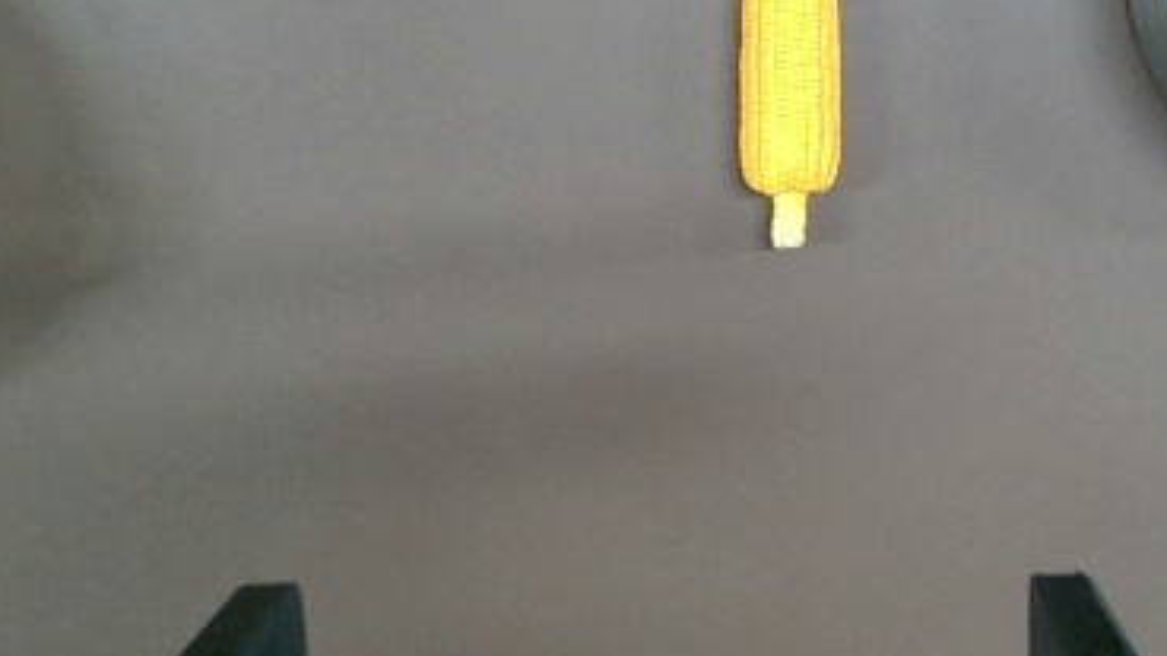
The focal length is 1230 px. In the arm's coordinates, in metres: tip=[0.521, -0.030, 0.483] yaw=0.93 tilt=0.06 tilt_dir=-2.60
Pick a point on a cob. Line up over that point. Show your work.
Cob: pixel (791, 36)
Going straight down, the gripper lands at: (771, 187)
Offset right in the picture ≈ 0.011 m
Offset up in the picture ≈ 0.074 m
Picture right, in the arm's axes = (cos(yaw), sin(yaw)) = (cos(0.93), sin(0.93)) = (0.598, 0.802)
Picture up, in the arm's axes = (-sin(yaw), cos(yaw)) = (-0.802, 0.598)
Move = offset right · picture right + offset up · picture up = 0.011 · (0.598, 0.802) + 0.074 · (-0.802, 0.598) = (-0.053, 0.053) m
Goal = tip + move = (0.521, -0.030) + (-0.053, 0.053) = (0.468, 0.023) m
Distance to move = √((-0.053)² + 0.053²) = 0.075 m
Lined up to begin with (within 0.02 m)? 0.075 ≥ 0.02, so no
